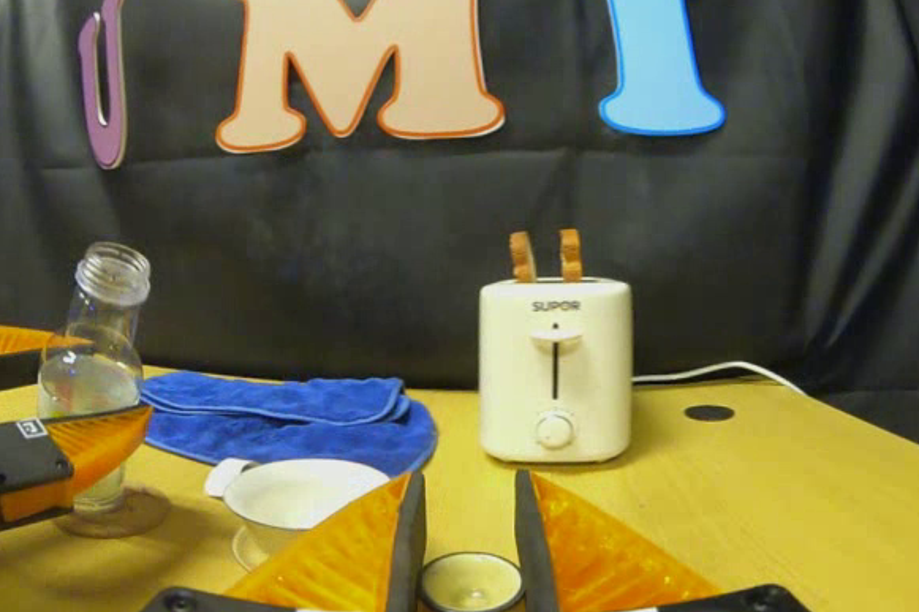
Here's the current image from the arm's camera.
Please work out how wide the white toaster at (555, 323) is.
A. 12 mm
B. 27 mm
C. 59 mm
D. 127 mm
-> D
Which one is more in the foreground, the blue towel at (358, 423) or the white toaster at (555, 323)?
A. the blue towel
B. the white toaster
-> B
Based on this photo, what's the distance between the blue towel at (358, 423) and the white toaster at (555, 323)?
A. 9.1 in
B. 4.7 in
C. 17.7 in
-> A
